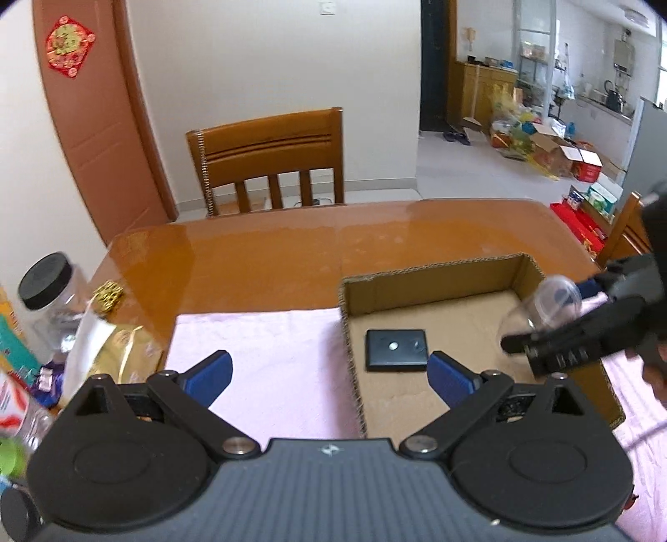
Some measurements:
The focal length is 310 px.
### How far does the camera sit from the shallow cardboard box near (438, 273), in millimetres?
344

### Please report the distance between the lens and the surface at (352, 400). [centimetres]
30.4

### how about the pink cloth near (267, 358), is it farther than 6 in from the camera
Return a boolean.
true

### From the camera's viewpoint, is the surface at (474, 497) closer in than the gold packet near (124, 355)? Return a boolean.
true

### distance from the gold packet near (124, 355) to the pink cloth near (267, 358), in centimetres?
16.9

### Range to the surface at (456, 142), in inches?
114.3

